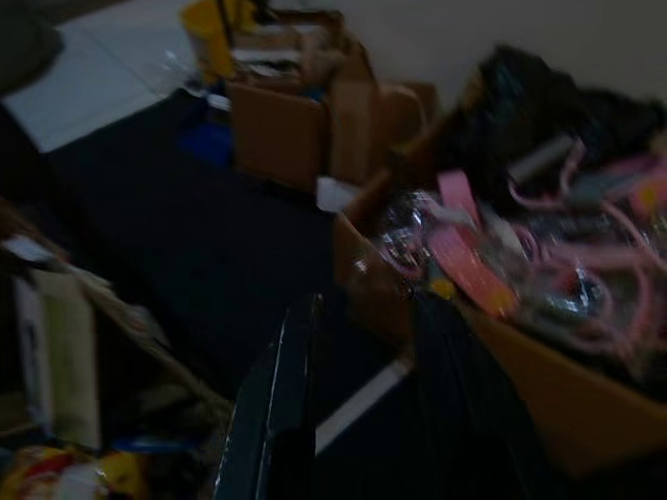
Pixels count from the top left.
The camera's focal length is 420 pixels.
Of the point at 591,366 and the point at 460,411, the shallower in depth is the point at 460,411.
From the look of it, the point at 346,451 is 28.8 inches from the camera.
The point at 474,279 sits 20.0 inches from the camera.
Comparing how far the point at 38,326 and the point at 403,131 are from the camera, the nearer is the point at 38,326.
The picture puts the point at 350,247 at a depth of 24.5 inches.
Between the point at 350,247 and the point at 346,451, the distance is 14.6 inches.
